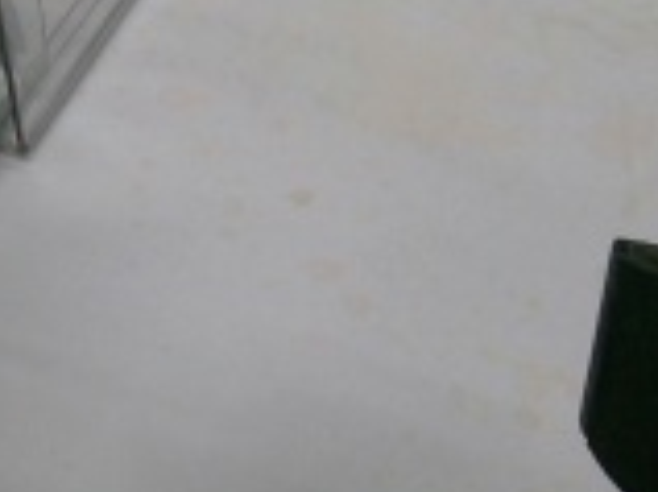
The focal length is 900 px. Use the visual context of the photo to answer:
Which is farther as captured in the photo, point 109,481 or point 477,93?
point 477,93

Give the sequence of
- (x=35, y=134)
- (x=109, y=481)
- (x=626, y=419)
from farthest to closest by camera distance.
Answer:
(x=35, y=134) > (x=109, y=481) > (x=626, y=419)

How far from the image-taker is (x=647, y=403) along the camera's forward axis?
90 mm

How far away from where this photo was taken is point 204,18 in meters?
0.244

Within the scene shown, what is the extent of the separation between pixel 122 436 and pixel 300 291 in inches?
1.93

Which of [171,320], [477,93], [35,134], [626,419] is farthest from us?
[477,93]

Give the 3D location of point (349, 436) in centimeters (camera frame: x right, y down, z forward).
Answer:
(0.3, 3.6, 17.4)

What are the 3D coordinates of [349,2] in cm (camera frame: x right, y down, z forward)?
(0.5, -6.8, 25.5)

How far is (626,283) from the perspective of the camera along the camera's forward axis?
9.3cm

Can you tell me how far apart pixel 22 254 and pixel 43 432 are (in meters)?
0.043

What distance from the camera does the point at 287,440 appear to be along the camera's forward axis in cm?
17.1

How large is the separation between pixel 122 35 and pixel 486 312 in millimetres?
119

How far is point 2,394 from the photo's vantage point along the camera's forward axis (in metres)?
0.168

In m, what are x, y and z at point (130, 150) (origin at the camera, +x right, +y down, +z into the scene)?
(-0.048, -0.023, 0.210)

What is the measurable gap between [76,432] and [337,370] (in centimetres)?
5.3

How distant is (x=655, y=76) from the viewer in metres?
0.250

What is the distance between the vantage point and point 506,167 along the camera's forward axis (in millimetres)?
222

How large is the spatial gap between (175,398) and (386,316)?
0.048m

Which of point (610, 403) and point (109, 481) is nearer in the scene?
point (610, 403)

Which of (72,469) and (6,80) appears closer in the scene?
(72,469)

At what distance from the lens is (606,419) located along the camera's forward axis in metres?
0.096

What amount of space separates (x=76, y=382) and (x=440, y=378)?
72 mm

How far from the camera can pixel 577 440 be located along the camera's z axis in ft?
0.591
